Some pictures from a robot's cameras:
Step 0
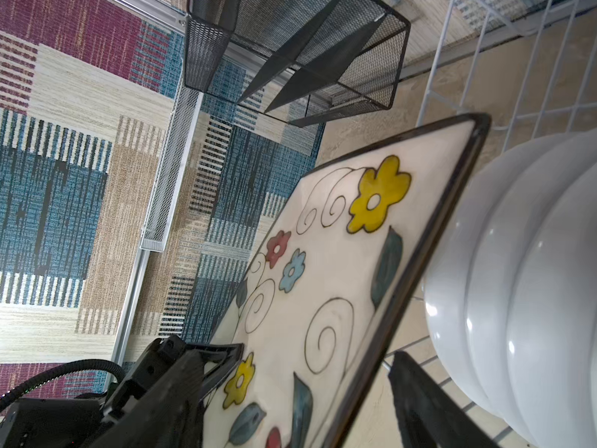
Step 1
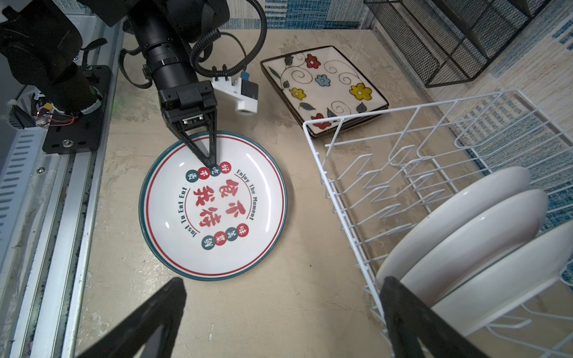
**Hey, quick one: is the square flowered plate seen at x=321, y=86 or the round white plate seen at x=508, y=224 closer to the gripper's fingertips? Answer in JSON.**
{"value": "round white plate"}

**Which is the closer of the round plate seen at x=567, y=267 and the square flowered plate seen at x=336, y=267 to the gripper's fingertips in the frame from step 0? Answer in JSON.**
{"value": "square flowered plate"}

